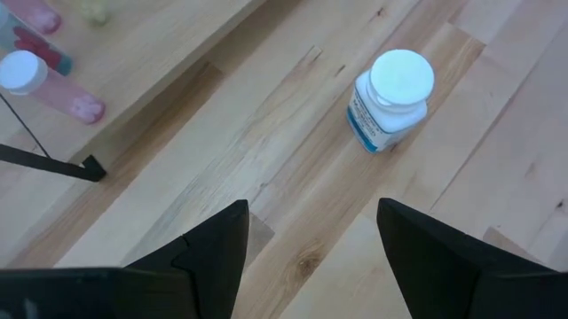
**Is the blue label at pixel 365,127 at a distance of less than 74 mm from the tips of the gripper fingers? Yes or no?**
No.

